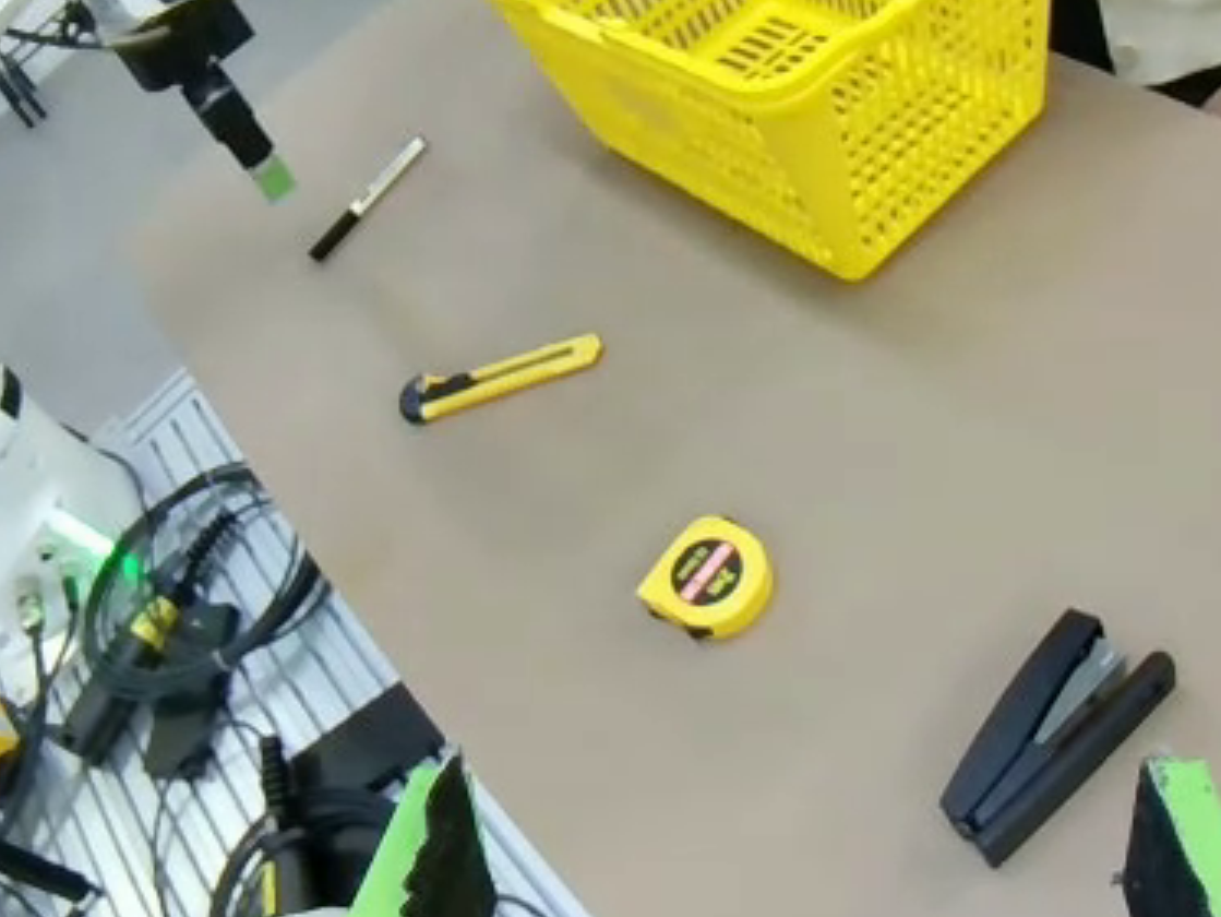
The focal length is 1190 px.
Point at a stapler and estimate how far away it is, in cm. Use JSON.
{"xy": [1072, 702], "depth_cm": 51.1}
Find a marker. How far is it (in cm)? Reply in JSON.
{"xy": [417, 145], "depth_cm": 94.5}
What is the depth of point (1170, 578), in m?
0.556
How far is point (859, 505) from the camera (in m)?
0.630
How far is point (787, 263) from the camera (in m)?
0.747
